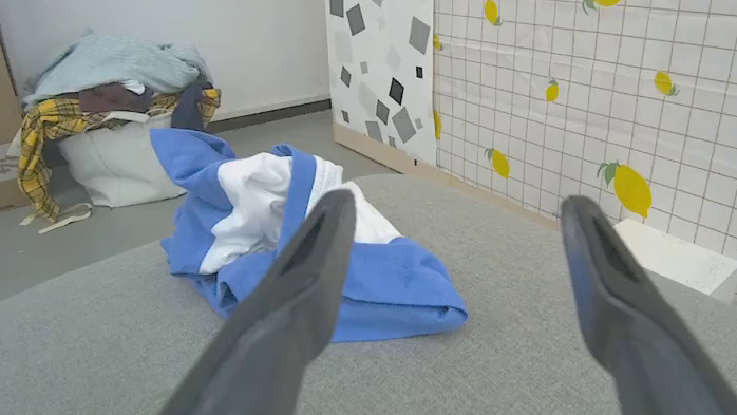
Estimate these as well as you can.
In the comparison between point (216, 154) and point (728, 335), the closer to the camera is point (728, 335).
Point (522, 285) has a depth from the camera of 16.8 in.
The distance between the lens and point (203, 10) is 71.9 in.
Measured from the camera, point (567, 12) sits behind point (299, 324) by 33.7 in.
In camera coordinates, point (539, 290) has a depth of 16.5 in.
